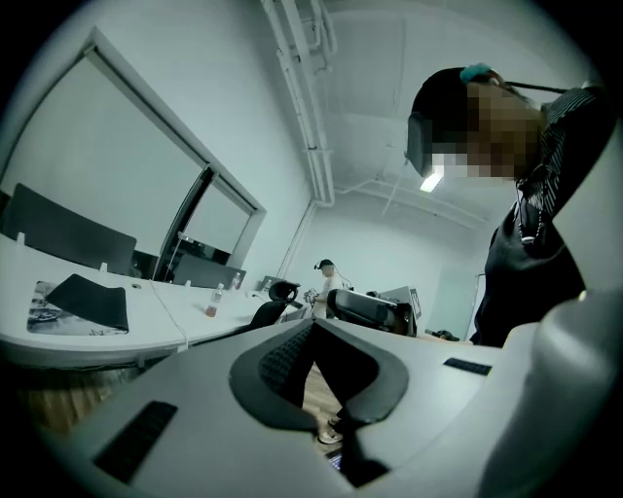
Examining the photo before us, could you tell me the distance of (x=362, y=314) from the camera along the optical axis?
0.540 ft

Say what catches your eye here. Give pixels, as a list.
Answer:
- bottle (212, 309)
- distant person (328, 284)
- white desk (145, 330)

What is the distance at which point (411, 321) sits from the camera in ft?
0.594
